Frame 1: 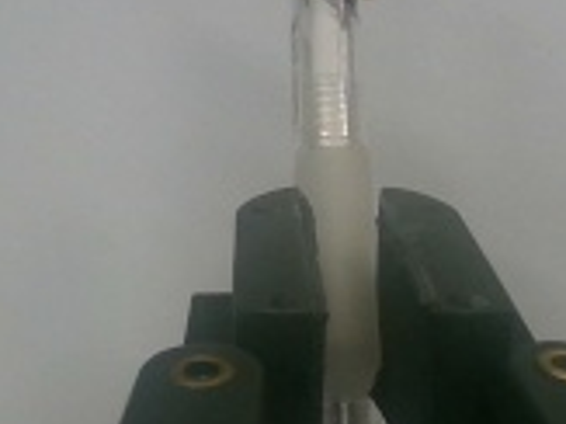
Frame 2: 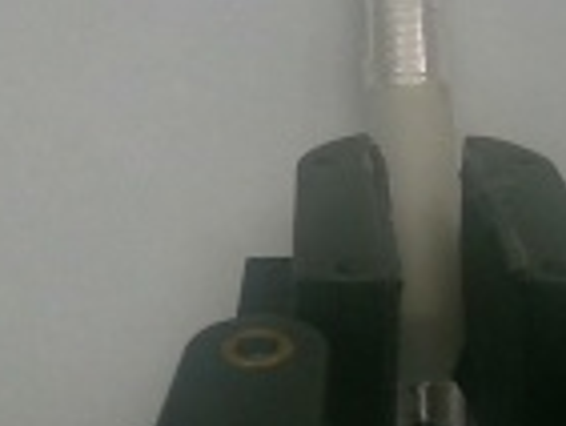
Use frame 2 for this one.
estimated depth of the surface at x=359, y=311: 3.1 inches
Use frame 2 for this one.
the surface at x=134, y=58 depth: 5.1 inches
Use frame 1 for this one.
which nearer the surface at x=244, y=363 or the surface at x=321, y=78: The surface at x=244, y=363
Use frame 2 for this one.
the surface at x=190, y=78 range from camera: 5.0 inches
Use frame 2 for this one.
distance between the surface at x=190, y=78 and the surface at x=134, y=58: 0.4 inches
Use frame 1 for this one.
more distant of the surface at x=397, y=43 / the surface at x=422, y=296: The surface at x=397, y=43
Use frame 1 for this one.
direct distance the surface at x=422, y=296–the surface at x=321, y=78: 1.8 inches
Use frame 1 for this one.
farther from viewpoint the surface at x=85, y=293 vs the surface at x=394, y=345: The surface at x=85, y=293
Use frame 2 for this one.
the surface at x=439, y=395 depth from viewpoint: 3.6 inches
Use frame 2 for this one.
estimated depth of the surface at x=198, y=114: 4.9 inches
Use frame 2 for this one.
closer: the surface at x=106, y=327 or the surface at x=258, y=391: The surface at x=258, y=391
